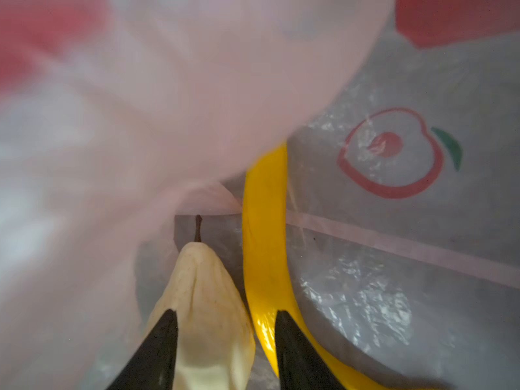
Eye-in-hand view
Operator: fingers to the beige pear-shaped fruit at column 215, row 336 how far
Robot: 18 millimeters
